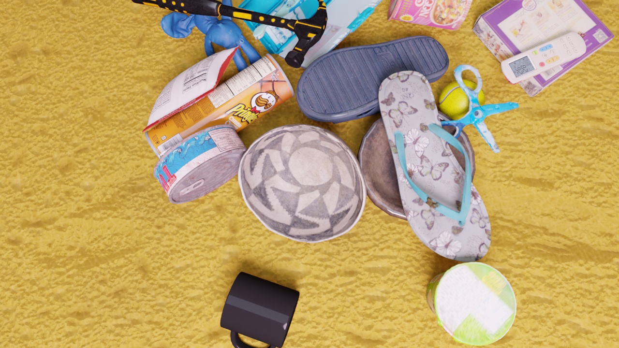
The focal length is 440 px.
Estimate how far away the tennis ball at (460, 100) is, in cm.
66.0
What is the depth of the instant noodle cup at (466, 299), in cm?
58.7
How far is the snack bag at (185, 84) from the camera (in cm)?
63.3
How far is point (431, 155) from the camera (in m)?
0.547
